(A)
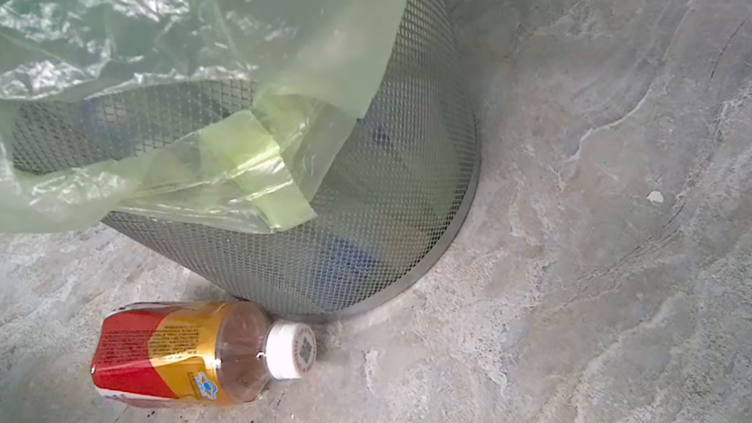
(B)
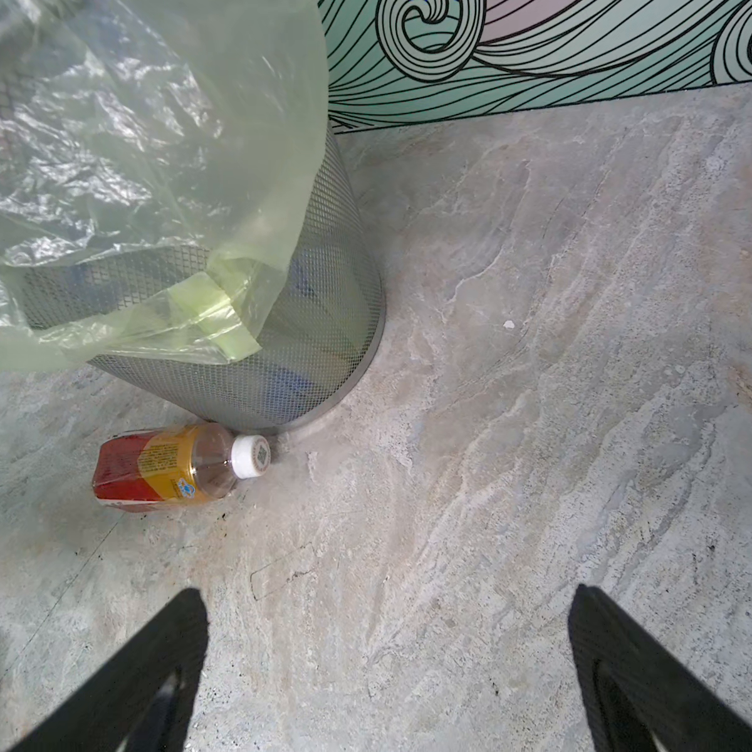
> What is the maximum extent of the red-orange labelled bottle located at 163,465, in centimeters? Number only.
13.4
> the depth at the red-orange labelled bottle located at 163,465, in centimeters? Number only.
31.6
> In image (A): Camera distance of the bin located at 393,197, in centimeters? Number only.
28.6
